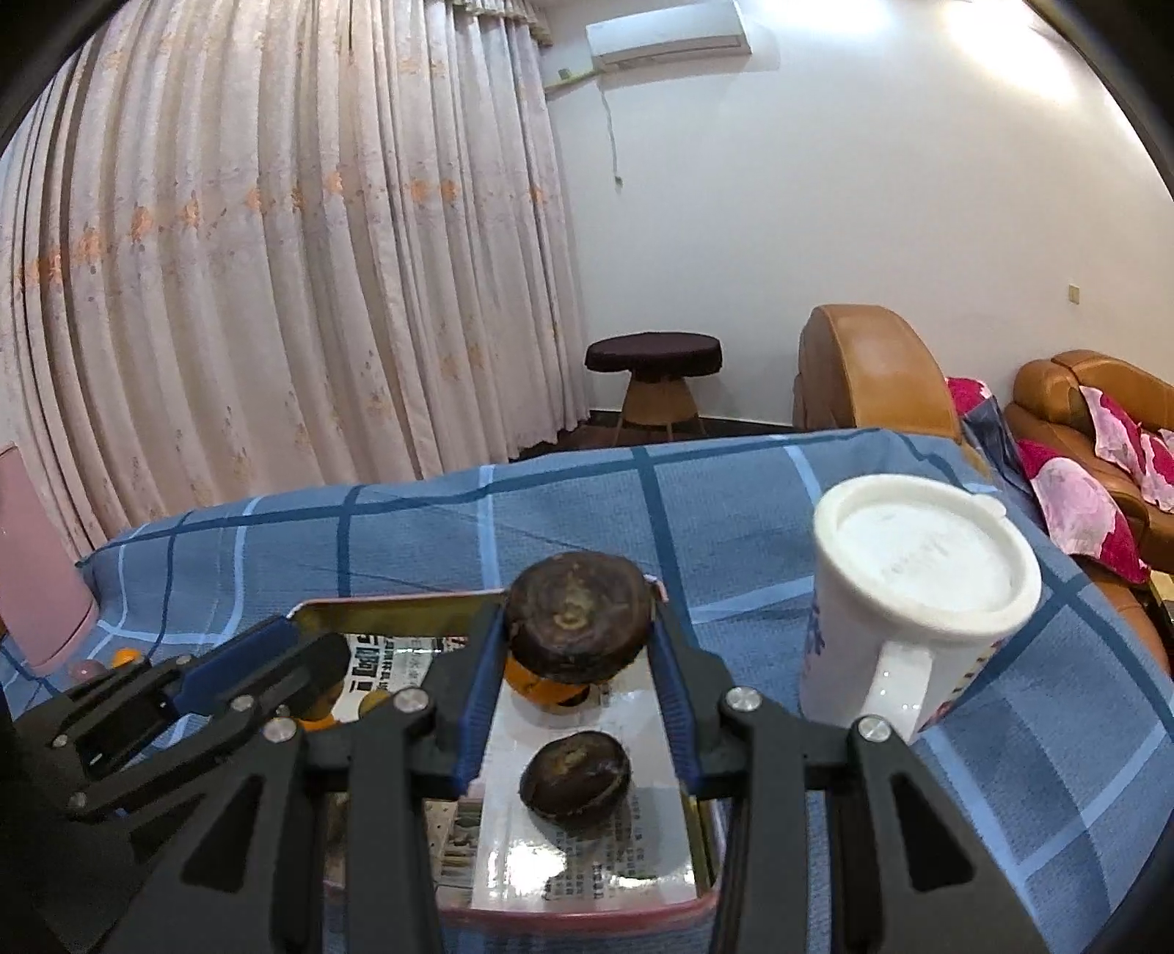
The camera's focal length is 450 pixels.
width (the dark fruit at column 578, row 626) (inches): 1.4
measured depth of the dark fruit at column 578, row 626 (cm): 10.3
